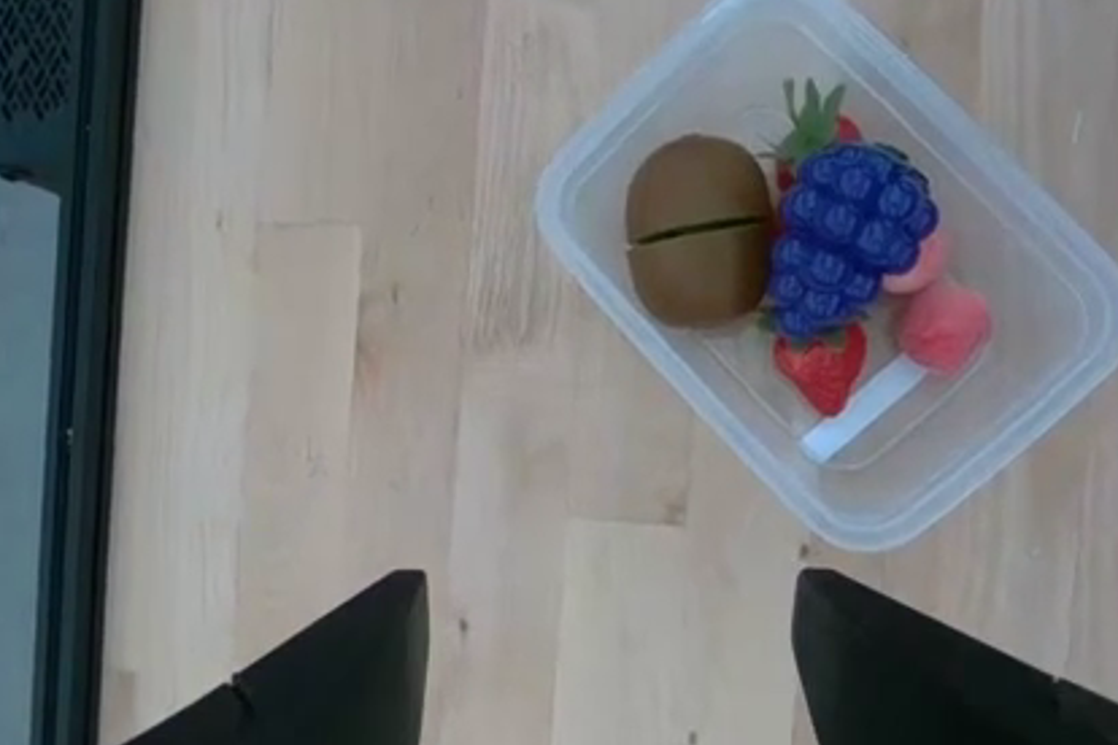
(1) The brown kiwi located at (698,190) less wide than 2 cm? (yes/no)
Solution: no
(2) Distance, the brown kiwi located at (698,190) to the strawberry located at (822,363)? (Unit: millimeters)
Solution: around 72 mm
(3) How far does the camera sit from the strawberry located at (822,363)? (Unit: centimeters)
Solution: around 30.0 cm
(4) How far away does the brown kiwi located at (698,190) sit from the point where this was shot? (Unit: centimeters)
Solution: around 29.2 cm
